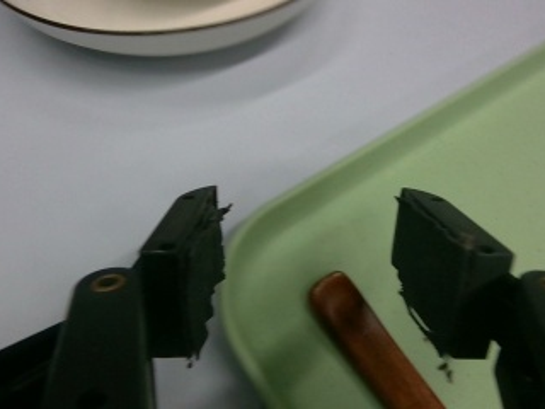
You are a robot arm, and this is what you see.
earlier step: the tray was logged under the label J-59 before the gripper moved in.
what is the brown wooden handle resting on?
the green tray
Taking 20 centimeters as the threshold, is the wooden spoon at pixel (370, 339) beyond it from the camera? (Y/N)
N
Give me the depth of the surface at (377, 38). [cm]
Approximately 19.6 centimeters.
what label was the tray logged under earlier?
J-59
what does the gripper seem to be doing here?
picking up or placing a wooden utensil
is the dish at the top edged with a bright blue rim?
no, its rim is dark brown or black.
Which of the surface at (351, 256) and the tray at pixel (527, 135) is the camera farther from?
I think the tray at pixel (527, 135).
